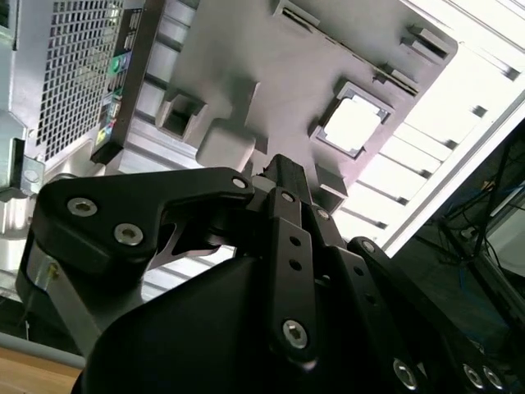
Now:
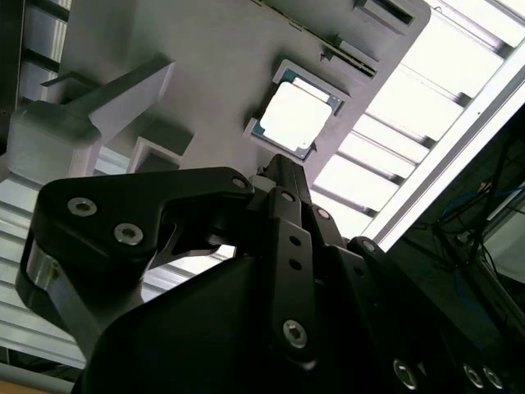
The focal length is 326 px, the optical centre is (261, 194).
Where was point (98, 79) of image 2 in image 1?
[200, 95]
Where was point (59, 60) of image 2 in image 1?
[168, 81]
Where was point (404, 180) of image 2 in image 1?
[431, 174]
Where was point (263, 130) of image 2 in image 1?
[326, 134]
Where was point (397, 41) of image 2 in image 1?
[431, 68]
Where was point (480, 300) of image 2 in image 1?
[484, 289]
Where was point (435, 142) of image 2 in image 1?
[457, 144]
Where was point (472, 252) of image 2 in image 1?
[476, 246]
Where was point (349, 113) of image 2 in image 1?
[392, 122]
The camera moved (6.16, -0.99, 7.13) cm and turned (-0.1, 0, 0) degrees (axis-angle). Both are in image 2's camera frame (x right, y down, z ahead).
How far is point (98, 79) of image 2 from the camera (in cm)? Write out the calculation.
Match in image 1: (200, 95)
Lens distortion: small
Corrected for the turn = (200, 95) rotated by (0.1, 0, 0) degrees = (200, 94)
Disparity in x = 200 - 98 = 102 px
Pixels from centre = 200 - 261 = -61 px
Depth = (focal length * move right - pixels from centre * move ahead) / disparity = (326 * 6.16 - (-61) * 7.13) / 102 = (2008.16 - (-434.93)) / 102 = 2443.09 / 102 = 24.0 cm
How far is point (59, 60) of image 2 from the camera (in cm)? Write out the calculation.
Match in image 1: (168, 81)
Lens distortion: small
Corrected for the turn = (168, 81) rotated by (0.1, 0, 0) degrees = (168, 80)
Disparity in x = 168 - 59 = 109 px
Pixels from centre = 168 - 261 = -93 px
Depth = (focal length * move right - pixels from centre * move ahead) / disparity = (326 * 6.16 - (-93) * 7.13) / 109 = (2008.16 - (-663.09)) / 109 = 2671.25 / 109 = 24.5 cm
